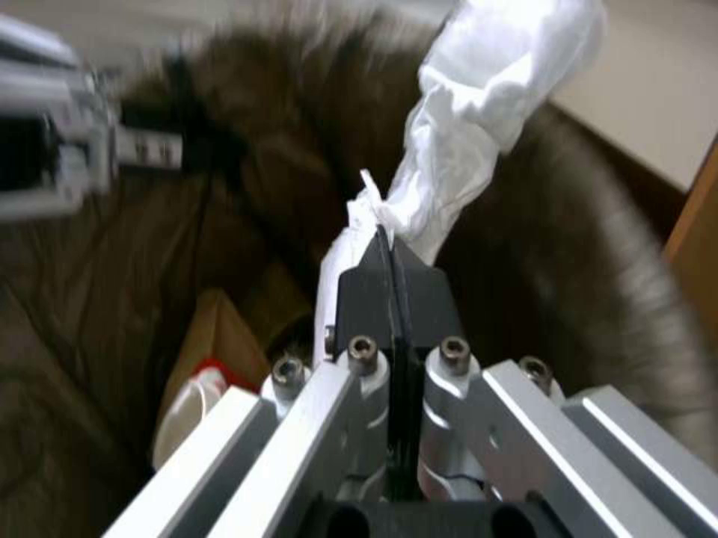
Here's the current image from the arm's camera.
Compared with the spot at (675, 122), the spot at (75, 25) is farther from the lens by 0.069 meters.
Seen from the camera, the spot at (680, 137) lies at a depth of 0.378 meters.
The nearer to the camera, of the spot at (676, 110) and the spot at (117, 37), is the spot at (676, 110).
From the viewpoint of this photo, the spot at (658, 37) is 0.378 meters away.
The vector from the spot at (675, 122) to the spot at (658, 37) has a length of 0.069 meters.
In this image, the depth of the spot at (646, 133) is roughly 0.410 meters.
